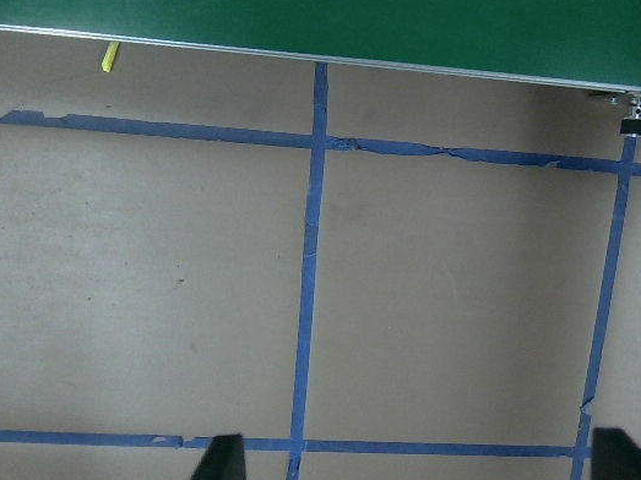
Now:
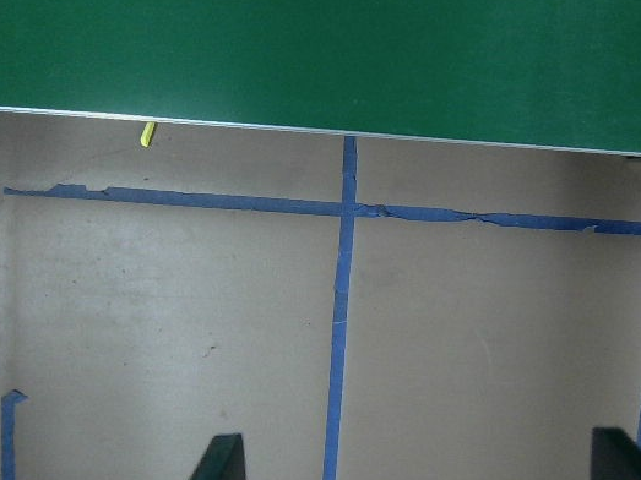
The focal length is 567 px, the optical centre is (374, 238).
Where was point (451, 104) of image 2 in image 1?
[427, 31]
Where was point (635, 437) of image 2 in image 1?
[587, 363]
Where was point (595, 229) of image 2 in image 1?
[557, 165]
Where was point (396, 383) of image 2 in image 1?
[365, 315]
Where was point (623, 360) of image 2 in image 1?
[579, 291]
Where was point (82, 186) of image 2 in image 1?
[40, 113]
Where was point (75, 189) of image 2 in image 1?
[32, 115]
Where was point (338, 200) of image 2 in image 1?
[309, 132]
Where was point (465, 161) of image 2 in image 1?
[435, 95]
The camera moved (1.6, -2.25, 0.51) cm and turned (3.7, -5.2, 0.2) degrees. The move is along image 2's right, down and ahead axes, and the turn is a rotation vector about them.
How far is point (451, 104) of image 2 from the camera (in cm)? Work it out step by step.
Same point in image 1: (427, 31)
Lens distortion: small
Corrected for the turn = (427, 31) rotated by (-3.7, 5.2, -0.2) degrees = (477, 69)
Disparity in y = 69 - 104 = -35 px
Pixels from centre = 69 - 238 = -169 px
Depth = (focal length * move down - pixels from centre * move ahead) / disparity = (567 * (-2.25) - (-169) * 0.51) / (-35) = (-1275.75 - (-86.19)) / (-35) = -1189.56 / (-35) = 34.0 cm
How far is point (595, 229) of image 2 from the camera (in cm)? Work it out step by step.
Same point in image 1: (557, 165)
Lens distortion: small
Corrected for the turn = (557, 165) rotated by (-3.7, 5.2, -0.2) degrees = (614, 199)
Disparity in y = 199 - 229 = -30 px
Pixels from centre = 199 - 238 = -39 px
Depth = (focal length * move down - pixels from centre * move ahead) / disparity = (567 * (-2.25) - (-39) * 0.51) / (-30) = (-1275.75 - (-19.89)) / (-30) = -1255.86 / (-30) = 41.9 cm
